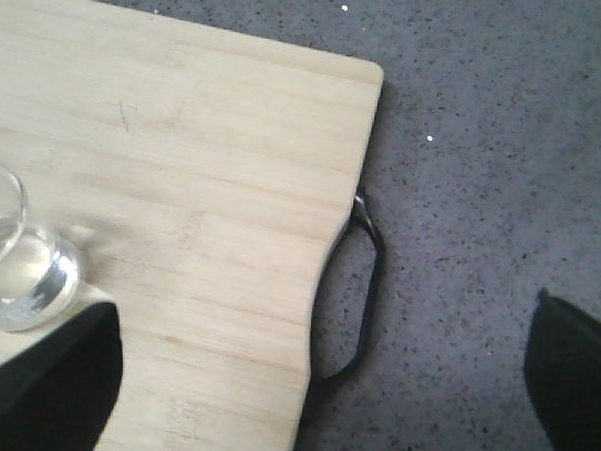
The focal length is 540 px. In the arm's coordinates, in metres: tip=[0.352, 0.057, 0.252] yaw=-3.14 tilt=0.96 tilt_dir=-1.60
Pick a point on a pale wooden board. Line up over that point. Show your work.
Pale wooden board: pixel (210, 200)
Going straight down, the gripper lands at: (324, 446)
Gap right in the picture ≈ -0.053 m
Gap up in the picture ≈ 0.103 m
Picture right, in the arm's axes = (cos(yaw), sin(yaw)) = (cos(-3.14), sin(-3.14)) = (-1.000, -0.002)
Picture up, in the arm's axes = (-sin(yaw), cos(yaw)) = (0.002, -1.000)
Move = gap right · picture right + gap up · picture up = -0.053 · (-1.000, -0.002) + 0.103 · (0.002, -1.000) = (0.053, -0.103) m
New position = tip + move = (0.352, 0.057) + (0.053, -0.103) = (0.405, -0.046) m
Distance to move = √(0.053² + (-0.103)²) = 0.116 m
Lined up to begin with (within 0.02 m)? 0.116 ≥ 0.02, so no
